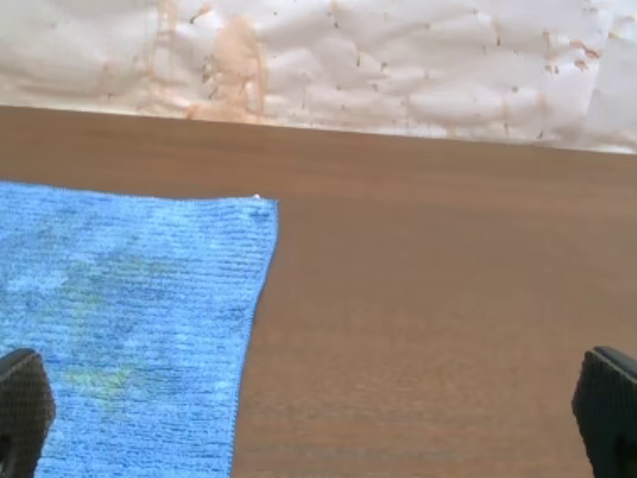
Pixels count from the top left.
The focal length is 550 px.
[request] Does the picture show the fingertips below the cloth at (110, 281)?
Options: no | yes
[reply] yes
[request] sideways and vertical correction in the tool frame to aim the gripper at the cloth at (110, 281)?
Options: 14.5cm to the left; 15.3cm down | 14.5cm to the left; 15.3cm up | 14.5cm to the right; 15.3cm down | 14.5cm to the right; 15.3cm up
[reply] 14.5cm to the left; 15.3cm down
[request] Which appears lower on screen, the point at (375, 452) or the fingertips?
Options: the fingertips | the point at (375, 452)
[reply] the point at (375, 452)
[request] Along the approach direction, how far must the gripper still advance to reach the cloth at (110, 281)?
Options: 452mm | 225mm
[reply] 225mm
